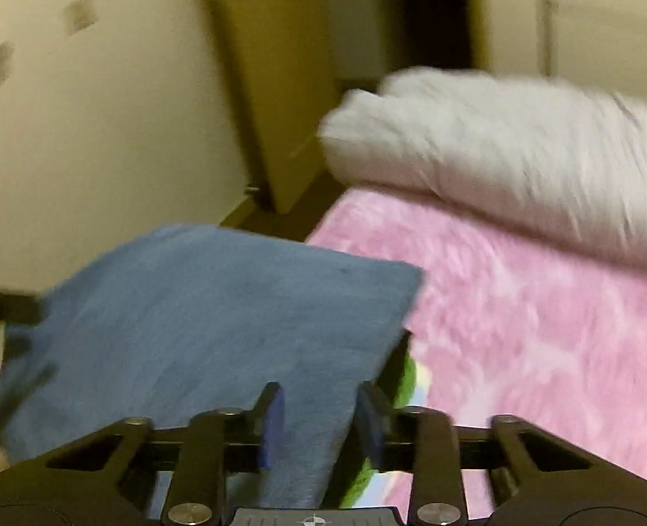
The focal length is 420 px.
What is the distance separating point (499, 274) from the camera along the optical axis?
0.59 meters

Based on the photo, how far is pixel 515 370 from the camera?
1.497 feet

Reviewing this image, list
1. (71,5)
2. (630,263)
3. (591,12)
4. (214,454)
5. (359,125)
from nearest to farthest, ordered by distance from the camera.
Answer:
(214,454) → (630,263) → (359,125) → (71,5) → (591,12)

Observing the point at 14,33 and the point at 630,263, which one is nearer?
the point at 630,263

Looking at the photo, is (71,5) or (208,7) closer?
(71,5)

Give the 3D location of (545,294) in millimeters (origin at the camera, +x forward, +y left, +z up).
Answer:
(531, -308, -39)

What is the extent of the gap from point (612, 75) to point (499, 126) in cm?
132.7

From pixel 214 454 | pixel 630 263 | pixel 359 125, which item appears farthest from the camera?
pixel 359 125

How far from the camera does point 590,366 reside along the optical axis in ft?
1.40

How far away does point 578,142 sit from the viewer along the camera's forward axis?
633mm

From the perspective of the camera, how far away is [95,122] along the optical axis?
3.609ft

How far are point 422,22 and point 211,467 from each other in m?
3.26

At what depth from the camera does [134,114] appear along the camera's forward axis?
1.23 meters

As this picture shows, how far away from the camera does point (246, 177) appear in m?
1.81

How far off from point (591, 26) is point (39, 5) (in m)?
1.95

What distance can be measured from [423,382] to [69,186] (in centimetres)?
110.6

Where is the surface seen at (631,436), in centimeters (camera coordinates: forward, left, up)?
(34.5, -33.9, -18.2)

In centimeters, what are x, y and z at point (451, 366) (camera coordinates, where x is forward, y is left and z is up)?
(48.8, -15.5, -12.4)

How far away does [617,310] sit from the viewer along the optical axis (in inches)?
18.84

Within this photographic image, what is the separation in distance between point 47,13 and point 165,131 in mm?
612

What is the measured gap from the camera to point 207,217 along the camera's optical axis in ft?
5.35

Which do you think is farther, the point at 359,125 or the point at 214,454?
the point at 359,125

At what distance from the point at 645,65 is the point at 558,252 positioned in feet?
4.80
